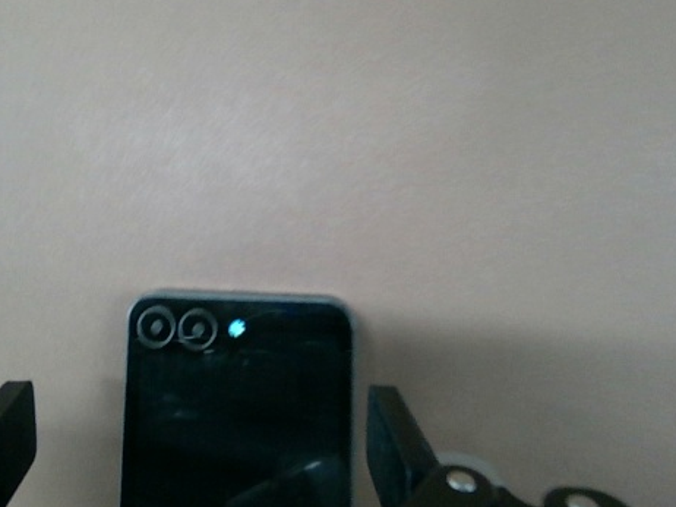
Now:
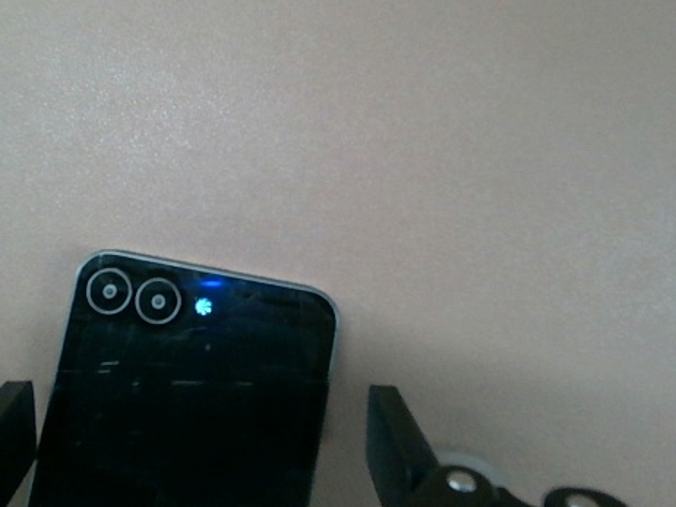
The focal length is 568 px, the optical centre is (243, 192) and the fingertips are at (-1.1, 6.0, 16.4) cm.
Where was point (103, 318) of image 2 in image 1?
[154, 351]
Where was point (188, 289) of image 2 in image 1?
[221, 316]
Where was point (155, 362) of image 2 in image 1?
[203, 380]
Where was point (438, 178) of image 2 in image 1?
[430, 181]
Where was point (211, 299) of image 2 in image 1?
[242, 321]
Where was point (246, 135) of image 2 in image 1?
[254, 172]
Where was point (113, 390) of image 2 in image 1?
[174, 408]
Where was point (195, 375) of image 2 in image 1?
[237, 386]
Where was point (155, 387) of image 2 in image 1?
[208, 401]
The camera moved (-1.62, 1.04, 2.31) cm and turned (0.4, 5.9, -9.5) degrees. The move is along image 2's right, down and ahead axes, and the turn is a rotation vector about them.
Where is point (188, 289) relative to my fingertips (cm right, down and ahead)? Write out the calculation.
In image 1: (221, 316)
Lens distortion: small
With the camera's turn undone = (221, 316) rotated by (-0.4, -5.9, 9.5) degrees = (141, 311)
Parallax in x = 141 - 188 = -47 px
Pixels from centre = 141 - 243 = -102 px
Depth = (focal length * move right - pixels from centre * move ahead) / parallax = (568 * (-1.62) - (-102) * 2.31) / (-47) = (-920.16 - (-235.62)) / (-47) = -684.54 / (-47) = 14.6 cm
Right of the camera = (x - centre x) * depth / focal length = (188 - 243) * 14.6 / 568 = -1.4 cm
Down from the camera = (y - centre y) * depth / focal length = (289 - 192) * 14.6 / 568 = 2.5 cm
Offset = (right, down, depth) - fingertips = (-1.4, 2.5, 14.6) - (-1.1, 6.0, 16.4) = (-0.3, -3.5, -1.8) cm
If I closed now, would that point be between the fingertips? no
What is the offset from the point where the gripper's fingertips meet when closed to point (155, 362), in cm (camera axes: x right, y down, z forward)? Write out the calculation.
In image 1: (203, 380)
Lens distortion: small
With the camera's turn undone = (203, 380) rotated by (-0.4, -5.9, 9.5) degrees = (112, 373)
Parallax in x = 112 - 155 = -43 px
Pixels from centre = 112 - 243 = -131 px
Depth = (focal length * move right - pixels from centre * move ahead) / parallax = (568 * (-1.62) - (-131) * 2.31) / (-43) = (-920.16 - (-302.61)) / (-43) = -617.55 / (-43) = 14.4 cm
Right of the camera = (x - centre x) * depth / focal length = (155 - 243) * 14.4 / 568 = -2.2 cm
Down from the camera = (y - centre y) * depth / focal length = (362 - 192) * 14.4 / 568 = 4.3 cm
Offset = (right, down, depth) - fingertips = (-2.2, 4.3, 14.4) - (-1.1, 6.0, 16.4) = (-1.1, -1.7, -2.0) cm
If I closed now, would that point be between the fingertips? no
